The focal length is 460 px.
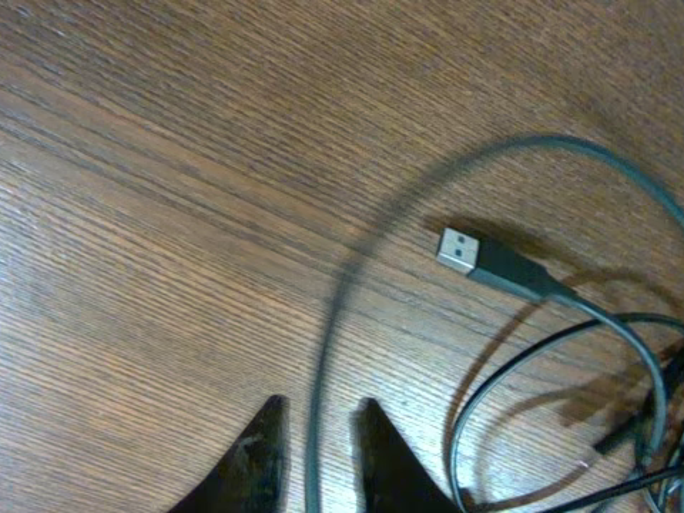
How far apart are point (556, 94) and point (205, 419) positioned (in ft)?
0.552

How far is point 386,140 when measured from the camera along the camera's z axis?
15.2 centimetres

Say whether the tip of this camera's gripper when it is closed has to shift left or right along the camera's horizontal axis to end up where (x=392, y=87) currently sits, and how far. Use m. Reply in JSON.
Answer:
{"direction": "right", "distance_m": 0.019}

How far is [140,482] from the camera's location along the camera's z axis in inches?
6.88

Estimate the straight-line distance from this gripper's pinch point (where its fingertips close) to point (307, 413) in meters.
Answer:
0.085

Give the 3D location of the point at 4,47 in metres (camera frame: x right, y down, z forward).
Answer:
(-0.099, -0.061, 0.132)

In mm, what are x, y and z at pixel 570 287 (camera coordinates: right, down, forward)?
(85, 11, 174)

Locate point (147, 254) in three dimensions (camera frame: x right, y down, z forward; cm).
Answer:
(-6.5, -0.1, 15.3)

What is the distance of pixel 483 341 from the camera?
6.91 inches

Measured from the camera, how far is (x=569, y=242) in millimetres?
169

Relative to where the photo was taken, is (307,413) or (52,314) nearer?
(52,314)

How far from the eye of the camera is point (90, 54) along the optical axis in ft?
0.444

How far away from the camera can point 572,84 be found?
0.154m

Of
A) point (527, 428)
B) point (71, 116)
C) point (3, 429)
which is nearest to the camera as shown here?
point (71, 116)

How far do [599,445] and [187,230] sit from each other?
187mm

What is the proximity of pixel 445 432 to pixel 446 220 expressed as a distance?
0.086m

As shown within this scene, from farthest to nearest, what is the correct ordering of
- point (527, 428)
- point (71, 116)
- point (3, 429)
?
point (527, 428) → point (3, 429) → point (71, 116)

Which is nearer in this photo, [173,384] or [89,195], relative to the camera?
[89,195]

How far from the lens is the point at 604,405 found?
0.623 feet

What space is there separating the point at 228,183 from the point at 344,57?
54 mm

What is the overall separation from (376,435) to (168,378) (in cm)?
11.3

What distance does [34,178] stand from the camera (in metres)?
0.142

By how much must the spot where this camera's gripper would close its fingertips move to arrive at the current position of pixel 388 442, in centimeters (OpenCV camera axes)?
(1.0, -0.5, -2.2)

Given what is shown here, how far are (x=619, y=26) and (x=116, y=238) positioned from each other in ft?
0.585

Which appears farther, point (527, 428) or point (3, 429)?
point (527, 428)

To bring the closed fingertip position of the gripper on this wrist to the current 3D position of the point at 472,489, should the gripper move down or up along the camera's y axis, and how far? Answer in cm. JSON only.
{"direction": "down", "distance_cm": 6.4}

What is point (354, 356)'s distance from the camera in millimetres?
171
